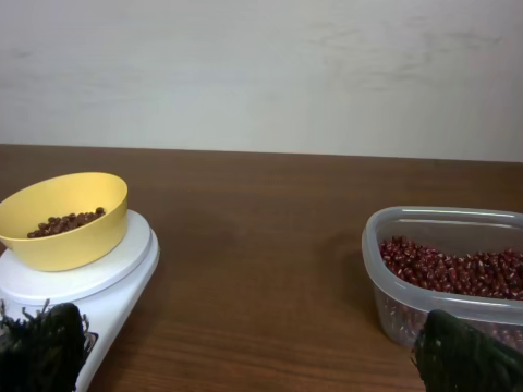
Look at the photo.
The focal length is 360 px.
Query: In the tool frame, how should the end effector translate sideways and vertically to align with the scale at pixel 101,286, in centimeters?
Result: left 13.4 cm, down 12.7 cm
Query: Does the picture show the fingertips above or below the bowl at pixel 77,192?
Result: below
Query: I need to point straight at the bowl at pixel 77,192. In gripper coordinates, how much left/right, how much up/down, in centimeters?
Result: left 19.3 cm, down 8.4 cm
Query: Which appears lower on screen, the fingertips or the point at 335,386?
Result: the point at 335,386
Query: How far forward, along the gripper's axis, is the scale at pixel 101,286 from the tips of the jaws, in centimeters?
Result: 17.1 cm
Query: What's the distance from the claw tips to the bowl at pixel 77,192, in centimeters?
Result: 34.5 cm
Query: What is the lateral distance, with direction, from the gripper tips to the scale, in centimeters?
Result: left 13.4 cm
